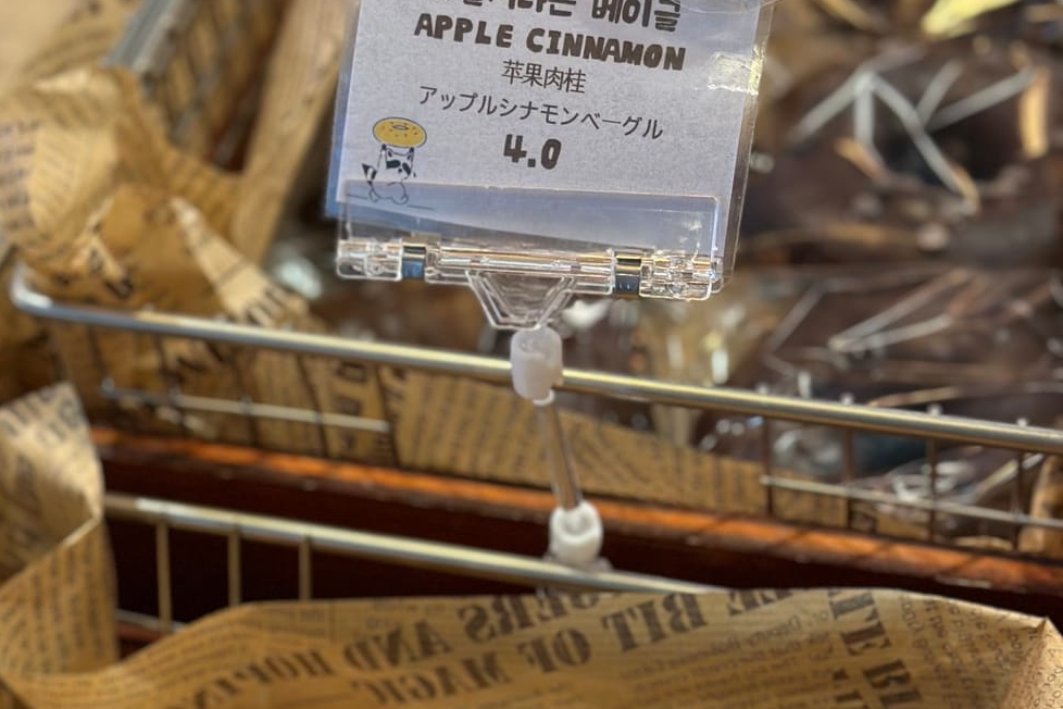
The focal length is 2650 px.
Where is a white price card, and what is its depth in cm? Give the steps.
Pixel: (541, 83)
Endpoints: (358, 33), (748, 137)
Apparent span = √((748 − 358)² + (137 − 33)²) = 404 px
Physical span ≈ 8.5 cm
Distance = focal length × physical span / apparent span = 2650 × 8.5 / 404 = 55.8 cm
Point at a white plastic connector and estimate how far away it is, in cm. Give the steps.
Pixel: (568, 498)
Endpoints: (529, 330), (584, 568)
Apparent span = √((584 − 529)² + (568 − 330)²) = 244 px
Physical span ≈ 5.6 cm
Distance = focal length × physical span / apparent span = 2650 × 5.6 / 244 = 60.8 cm
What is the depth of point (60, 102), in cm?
68.3
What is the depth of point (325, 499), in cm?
69.6
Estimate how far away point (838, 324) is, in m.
0.730
